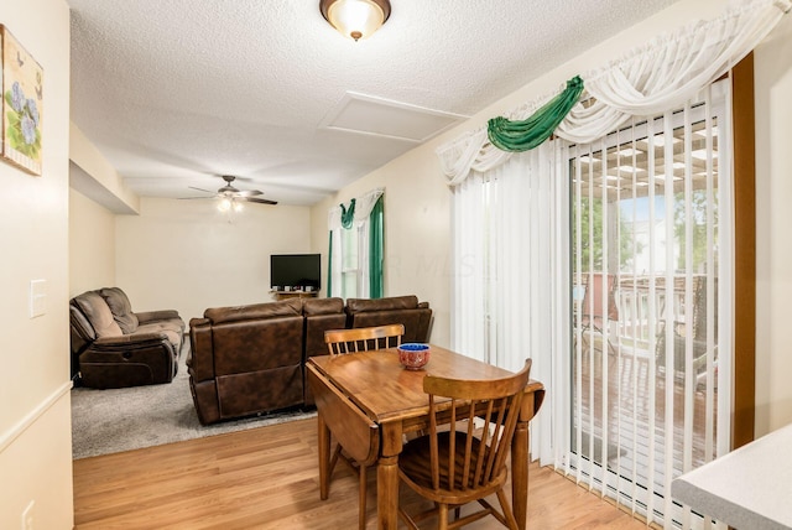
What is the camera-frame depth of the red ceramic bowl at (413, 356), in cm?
189.7
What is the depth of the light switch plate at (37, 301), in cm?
140.1
